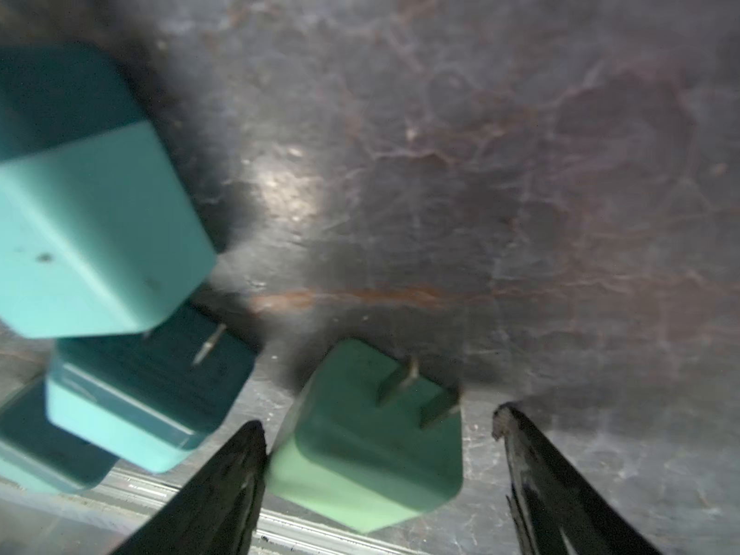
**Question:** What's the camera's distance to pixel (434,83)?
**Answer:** 5.3 cm

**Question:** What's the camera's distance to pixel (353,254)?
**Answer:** 7.5 cm

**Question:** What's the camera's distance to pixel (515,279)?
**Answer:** 6.9 cm

